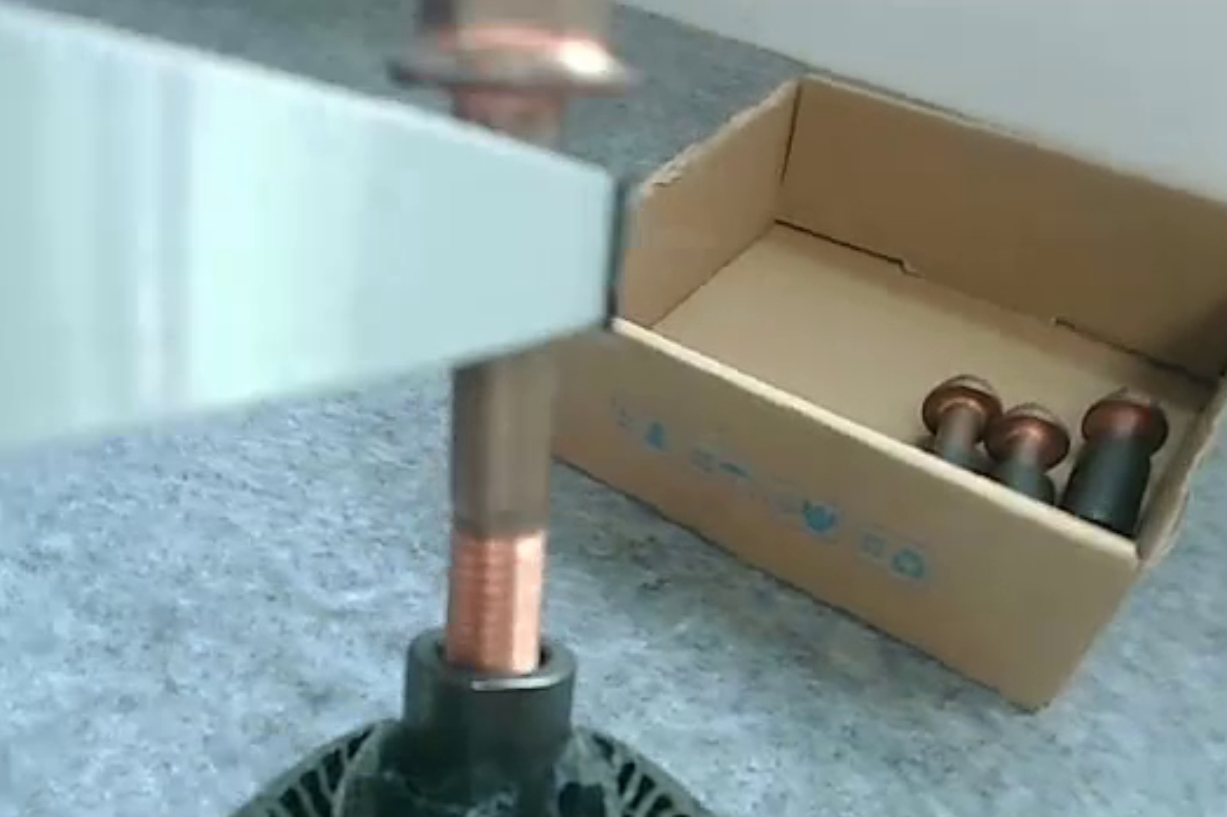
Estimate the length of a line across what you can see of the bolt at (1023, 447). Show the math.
Physical span: about 2.0 cm
Endpoints: (984, 435), (1062, 459)
Apparent span = sqrt((1062 - 984)^2 + (459 - 435)^2) = 82 px
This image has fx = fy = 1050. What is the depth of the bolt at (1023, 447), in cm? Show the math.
Depth = focal length * physical span / apparent span = 1050 * 2.0 / 82 = 25.6 cm
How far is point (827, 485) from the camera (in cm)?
23.7
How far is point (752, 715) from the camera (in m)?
0.236
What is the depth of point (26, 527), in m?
0.274
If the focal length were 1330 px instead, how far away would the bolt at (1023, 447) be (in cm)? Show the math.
Depth = focal length * physical span / apparent span = 1330 * 2.0 / 82 = 32.4 cm
